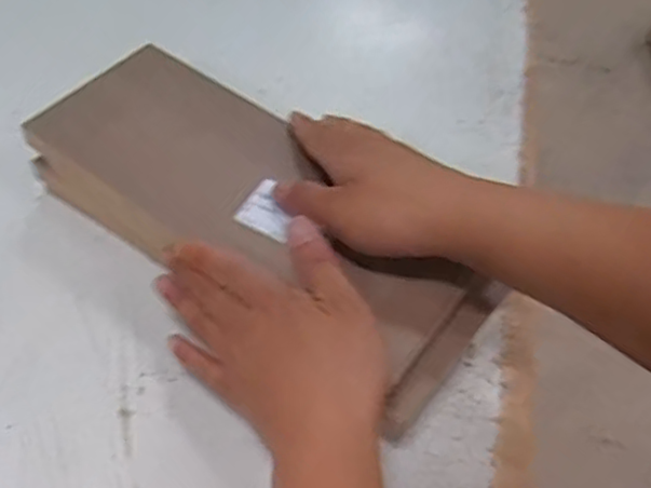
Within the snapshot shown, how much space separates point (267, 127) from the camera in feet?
1.59

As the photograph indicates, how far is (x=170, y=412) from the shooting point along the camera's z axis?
431 mm

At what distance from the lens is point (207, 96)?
501 mm

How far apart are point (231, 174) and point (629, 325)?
249mm

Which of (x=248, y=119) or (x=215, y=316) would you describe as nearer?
(x=215, y=316)

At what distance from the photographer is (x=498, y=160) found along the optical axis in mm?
597

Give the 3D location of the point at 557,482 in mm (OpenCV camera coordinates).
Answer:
(406, 418, 1282)

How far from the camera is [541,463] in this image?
1.30 meters

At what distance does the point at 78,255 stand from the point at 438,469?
0.910 feet

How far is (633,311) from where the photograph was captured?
1.131 ft

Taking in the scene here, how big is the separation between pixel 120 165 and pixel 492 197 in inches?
9.20

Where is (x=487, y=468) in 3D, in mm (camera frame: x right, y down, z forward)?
(95, 132, 429)

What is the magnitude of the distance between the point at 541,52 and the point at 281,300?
5.969 feet

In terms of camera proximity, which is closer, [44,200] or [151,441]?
[151,441]

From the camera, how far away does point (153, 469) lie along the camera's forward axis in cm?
41.1

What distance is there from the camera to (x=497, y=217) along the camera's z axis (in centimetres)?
36.3

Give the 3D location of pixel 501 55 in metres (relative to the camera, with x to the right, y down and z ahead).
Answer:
(0.164, -0.176, 0.679)

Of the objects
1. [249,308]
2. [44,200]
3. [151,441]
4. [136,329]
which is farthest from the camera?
[44,200]

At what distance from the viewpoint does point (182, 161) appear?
466 millimetres

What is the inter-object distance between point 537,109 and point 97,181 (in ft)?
5.21

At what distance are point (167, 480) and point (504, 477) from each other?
19.7 centimetres

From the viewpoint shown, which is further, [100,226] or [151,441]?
[100,226]

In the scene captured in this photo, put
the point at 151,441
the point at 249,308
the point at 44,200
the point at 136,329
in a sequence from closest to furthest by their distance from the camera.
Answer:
the point at 249,308, the point at 151,441, the point at 136,329, the point at 44,200
